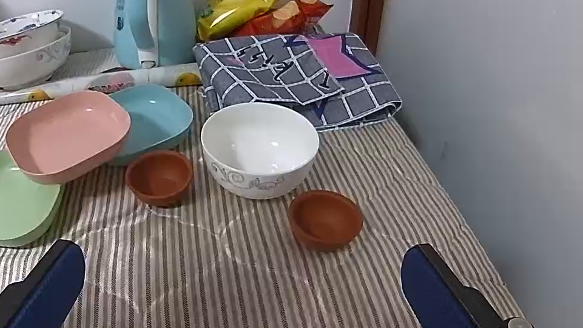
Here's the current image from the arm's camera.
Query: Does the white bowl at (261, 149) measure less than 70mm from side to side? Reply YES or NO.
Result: NO
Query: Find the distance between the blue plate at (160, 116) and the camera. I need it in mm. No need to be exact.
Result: approx. 498mm
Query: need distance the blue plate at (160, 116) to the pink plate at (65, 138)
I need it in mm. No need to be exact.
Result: approx. 135mm
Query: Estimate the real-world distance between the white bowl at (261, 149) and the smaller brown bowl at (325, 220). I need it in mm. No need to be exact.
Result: approx. 116mm
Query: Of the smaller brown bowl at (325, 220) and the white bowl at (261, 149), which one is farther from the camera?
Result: the white bowl
